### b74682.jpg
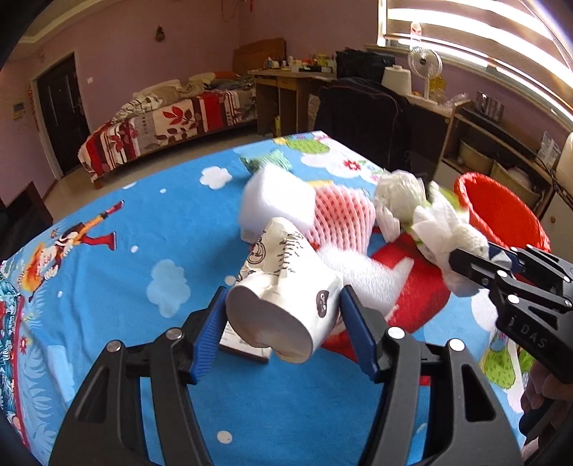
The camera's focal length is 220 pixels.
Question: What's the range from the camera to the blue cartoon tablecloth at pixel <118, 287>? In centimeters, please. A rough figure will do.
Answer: 22 cm

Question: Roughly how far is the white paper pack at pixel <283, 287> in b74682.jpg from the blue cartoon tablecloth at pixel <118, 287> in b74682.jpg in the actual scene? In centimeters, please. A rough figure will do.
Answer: 25 cm

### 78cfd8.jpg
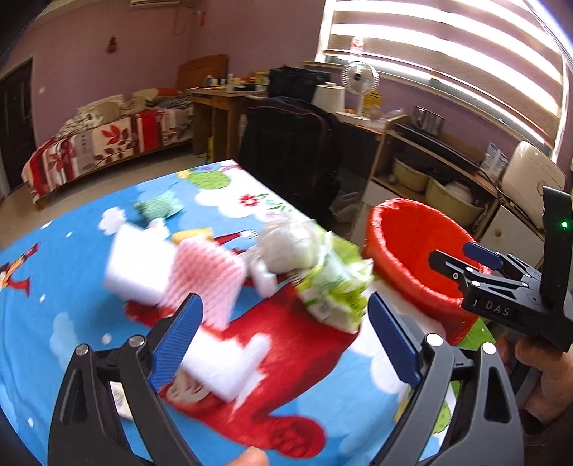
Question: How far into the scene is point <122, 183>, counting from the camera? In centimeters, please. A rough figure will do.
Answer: 153 cm

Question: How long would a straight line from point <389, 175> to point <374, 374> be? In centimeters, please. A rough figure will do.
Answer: 86 cm

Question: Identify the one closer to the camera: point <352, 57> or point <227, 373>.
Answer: point <227, 373>

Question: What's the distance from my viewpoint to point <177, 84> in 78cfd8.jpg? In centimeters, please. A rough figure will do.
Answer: 248 cm

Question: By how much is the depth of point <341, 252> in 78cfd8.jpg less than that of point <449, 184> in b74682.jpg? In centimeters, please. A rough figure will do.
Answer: 45 cm

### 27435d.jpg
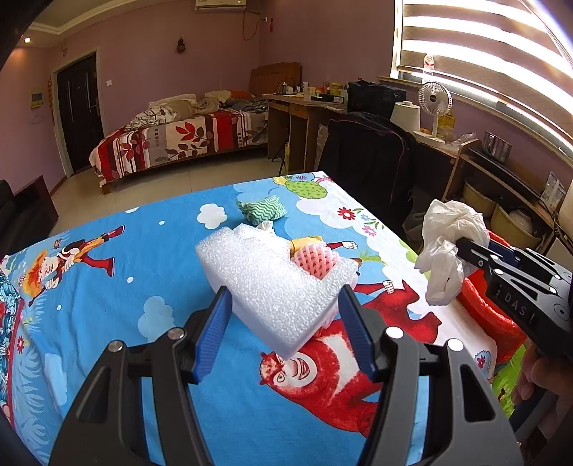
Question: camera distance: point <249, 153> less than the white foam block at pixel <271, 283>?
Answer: no

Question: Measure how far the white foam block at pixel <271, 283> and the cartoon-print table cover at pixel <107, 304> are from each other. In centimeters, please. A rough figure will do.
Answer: 29 cm

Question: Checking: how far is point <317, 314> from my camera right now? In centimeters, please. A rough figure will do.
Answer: 11 cm

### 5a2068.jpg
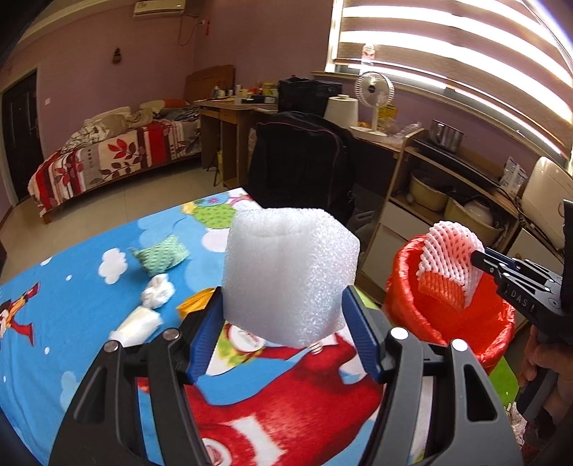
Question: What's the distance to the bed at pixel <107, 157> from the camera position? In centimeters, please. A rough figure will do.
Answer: 139 cm

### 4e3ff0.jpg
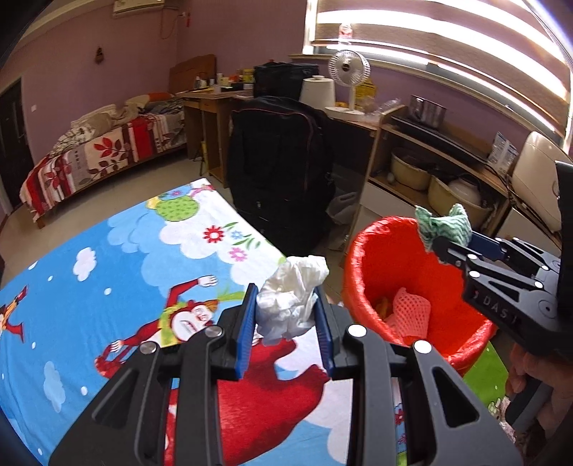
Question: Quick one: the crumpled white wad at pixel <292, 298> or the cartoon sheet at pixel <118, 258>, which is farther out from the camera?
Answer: the cartoon sheet

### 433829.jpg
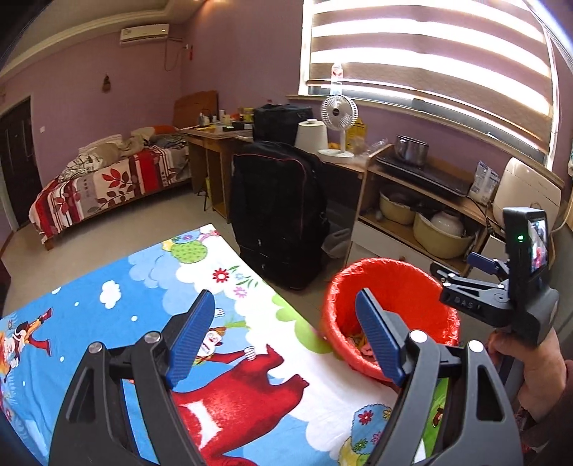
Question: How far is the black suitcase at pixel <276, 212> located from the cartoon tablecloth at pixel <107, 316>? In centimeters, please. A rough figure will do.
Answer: 77 cm

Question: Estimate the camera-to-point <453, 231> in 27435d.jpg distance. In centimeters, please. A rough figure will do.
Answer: 16 cm

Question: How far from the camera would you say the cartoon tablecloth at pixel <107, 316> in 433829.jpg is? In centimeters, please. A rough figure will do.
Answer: 31 cm

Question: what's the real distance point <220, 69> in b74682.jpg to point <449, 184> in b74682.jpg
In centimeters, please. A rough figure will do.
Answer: 349 cm

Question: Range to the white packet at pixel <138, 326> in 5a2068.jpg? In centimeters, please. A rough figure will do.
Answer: 20 cm

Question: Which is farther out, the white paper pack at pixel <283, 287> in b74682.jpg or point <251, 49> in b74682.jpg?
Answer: point <251, 49> in b74682.jpg

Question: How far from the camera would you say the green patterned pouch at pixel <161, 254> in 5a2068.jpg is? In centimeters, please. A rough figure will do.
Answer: 28 cm

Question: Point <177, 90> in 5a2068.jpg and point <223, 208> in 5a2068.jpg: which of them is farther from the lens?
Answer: point <177, 90> in 5a2068.jpg

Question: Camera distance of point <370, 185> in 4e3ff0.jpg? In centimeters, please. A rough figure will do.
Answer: 74 cm

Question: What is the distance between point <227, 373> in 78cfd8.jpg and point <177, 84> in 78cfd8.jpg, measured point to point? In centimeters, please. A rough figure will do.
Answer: 374 cm

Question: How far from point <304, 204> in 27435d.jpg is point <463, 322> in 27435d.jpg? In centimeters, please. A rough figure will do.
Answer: 37 cm

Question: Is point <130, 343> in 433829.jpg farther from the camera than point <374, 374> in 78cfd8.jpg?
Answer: yes

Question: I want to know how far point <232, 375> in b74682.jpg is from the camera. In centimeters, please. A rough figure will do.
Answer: 16 cm

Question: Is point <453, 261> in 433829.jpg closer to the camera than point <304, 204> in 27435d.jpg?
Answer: no

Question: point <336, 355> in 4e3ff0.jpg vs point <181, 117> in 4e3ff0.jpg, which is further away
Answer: point <181, 117> in 4e3ff0.jpg

